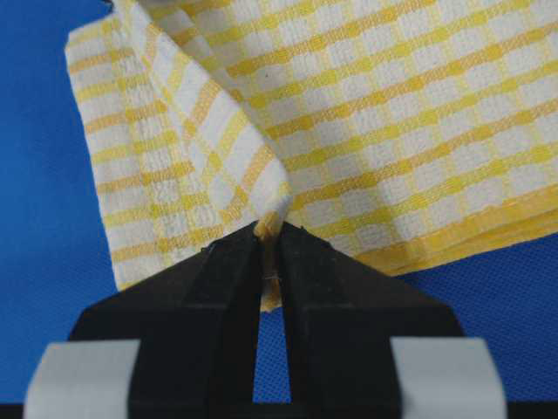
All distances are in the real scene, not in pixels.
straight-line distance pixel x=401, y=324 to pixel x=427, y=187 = 12.0 centimeters
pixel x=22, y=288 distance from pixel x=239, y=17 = 13.7 centimeters
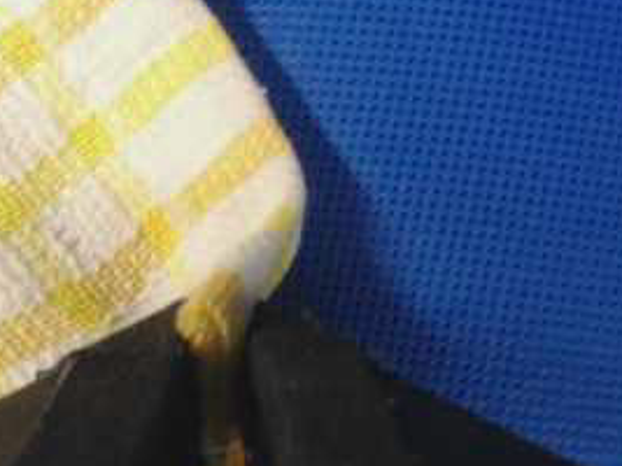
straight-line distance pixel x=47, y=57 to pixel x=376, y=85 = 3.8 centimeters
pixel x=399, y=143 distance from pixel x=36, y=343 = 4.7 centimeters
